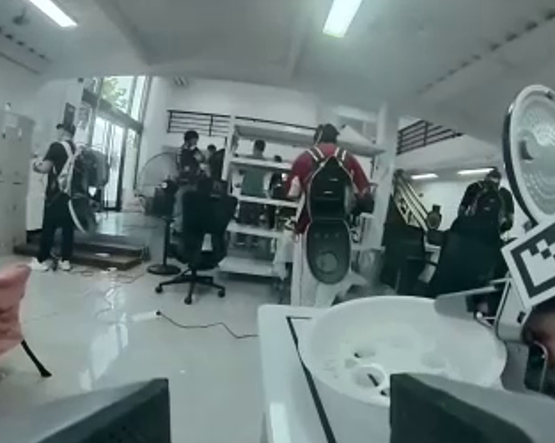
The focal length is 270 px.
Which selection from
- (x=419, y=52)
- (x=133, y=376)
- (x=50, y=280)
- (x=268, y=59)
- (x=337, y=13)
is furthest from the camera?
(x=268, y=59)

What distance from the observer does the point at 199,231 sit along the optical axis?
233.2cm

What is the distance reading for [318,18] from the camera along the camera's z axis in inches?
92.97

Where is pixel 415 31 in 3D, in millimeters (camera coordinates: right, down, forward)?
(1355, -1940, 2234)

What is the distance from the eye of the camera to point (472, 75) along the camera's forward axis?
99.22 inches

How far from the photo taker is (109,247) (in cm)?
322.7

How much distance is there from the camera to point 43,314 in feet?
5.16

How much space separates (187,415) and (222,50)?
3.75 m

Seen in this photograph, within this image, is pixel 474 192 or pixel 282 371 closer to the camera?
pixel 282 371

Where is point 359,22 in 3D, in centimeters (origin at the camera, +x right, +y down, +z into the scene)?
(79.2, -200.6, 231.5)

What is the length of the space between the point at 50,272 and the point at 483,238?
4139 millimetres

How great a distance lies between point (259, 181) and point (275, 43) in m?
1.77

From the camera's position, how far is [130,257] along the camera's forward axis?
3.17 m

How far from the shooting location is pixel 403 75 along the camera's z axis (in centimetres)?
314.1

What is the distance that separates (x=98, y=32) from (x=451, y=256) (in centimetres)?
426.8

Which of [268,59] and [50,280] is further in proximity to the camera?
[268,59]

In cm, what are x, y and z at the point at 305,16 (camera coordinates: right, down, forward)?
(25.3, -191.5, 219.6)

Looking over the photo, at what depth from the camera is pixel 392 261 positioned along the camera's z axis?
7.965ft

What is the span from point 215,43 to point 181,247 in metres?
2.50

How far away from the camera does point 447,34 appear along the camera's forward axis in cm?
213.0

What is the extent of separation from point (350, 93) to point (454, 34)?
1.65 metres

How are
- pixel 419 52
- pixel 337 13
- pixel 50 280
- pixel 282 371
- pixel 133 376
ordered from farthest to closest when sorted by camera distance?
pixel 419 52
pixel 50 280
pixel 337 13
pixel 133 376
pixel 282 371

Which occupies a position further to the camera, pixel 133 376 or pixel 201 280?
pixel 201 280
